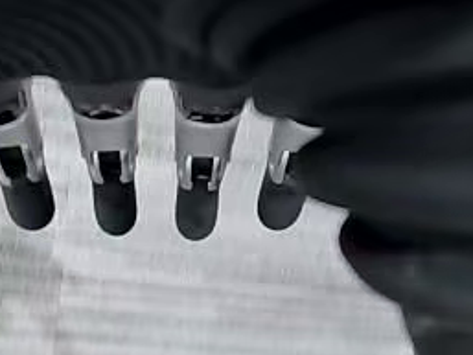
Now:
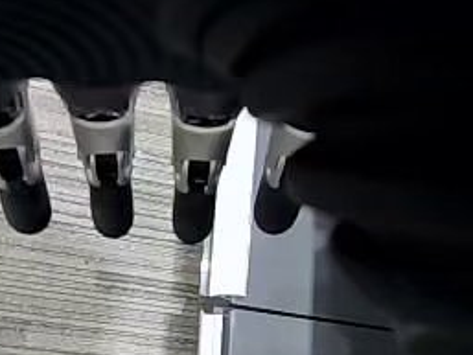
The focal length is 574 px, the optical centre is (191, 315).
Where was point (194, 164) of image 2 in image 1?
on the gripper
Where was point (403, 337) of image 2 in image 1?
on the gripper
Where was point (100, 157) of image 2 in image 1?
on the gripper
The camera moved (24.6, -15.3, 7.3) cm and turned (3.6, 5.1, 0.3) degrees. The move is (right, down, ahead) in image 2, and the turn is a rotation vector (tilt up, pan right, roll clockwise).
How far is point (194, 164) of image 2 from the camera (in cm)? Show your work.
Match in image 1: it moves with the camera, so can't triangulate
Depth ~ 17.2 cm
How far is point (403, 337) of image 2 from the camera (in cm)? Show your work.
Match in image 1: it moves with the camera, so can't triangulate
Depth ~ 6.7 cm
